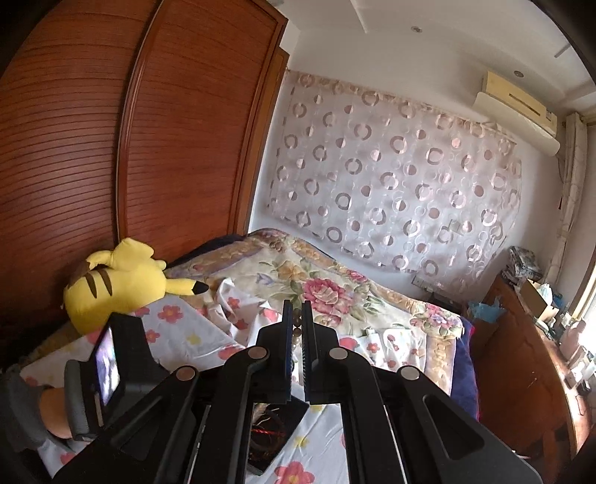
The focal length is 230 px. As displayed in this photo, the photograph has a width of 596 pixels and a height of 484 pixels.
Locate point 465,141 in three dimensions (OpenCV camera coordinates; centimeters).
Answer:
(134.3, -87.5, 130.1)

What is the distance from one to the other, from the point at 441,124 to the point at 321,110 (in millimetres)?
1052

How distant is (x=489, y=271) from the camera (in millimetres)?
1465

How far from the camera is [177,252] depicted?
102.5 centimetres

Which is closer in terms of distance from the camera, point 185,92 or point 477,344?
point 185,92

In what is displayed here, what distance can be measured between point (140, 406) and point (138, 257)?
710 millimetres

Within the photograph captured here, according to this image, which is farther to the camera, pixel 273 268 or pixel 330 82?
pixel 330 82

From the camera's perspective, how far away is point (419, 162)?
1554mm

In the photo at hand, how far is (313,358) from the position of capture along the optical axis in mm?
77

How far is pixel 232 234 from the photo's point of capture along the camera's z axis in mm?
1374

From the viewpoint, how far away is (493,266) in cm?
143.8

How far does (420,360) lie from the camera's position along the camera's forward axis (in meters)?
0.781

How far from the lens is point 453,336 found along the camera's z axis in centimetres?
91.3

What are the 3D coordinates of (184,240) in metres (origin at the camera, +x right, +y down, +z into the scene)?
(-0.559, -0.054, 1.045)

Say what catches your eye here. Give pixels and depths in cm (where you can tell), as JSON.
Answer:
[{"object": "reddish-brown slatted wooden wardrobe", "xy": [112, 149], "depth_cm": 54.6}, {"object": "sheer circle-patterned curtain", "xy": [395, 186], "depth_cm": 171.0}, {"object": "yellow striped plush toy", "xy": [116, 283], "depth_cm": 54.3}, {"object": "cream wall-mounted air conditioner", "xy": [518, 108]}]

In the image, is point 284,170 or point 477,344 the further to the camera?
point 284,170

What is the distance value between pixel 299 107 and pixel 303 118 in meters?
0.121

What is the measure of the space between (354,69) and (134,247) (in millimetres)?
2098
